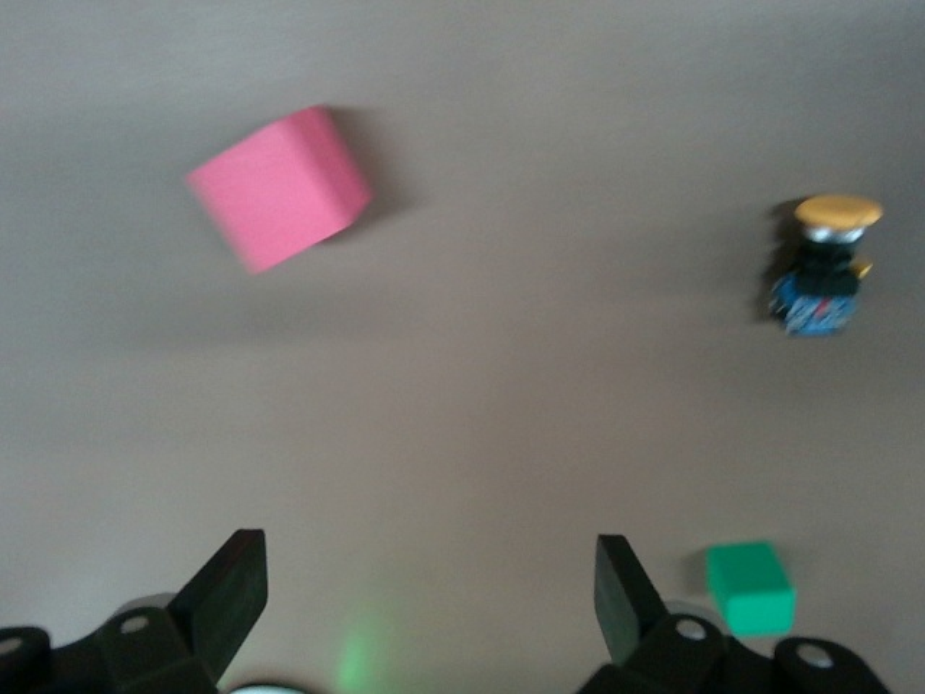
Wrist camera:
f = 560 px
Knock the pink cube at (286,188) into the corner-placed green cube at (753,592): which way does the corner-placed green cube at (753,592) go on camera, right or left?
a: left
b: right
b
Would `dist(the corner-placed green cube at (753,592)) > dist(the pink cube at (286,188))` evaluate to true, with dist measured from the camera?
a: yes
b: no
a
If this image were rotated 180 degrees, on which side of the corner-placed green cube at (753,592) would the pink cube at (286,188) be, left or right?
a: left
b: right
b
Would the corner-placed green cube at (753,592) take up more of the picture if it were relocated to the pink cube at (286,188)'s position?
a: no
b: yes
b
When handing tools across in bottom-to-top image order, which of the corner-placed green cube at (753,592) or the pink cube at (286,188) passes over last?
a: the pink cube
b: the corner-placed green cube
a
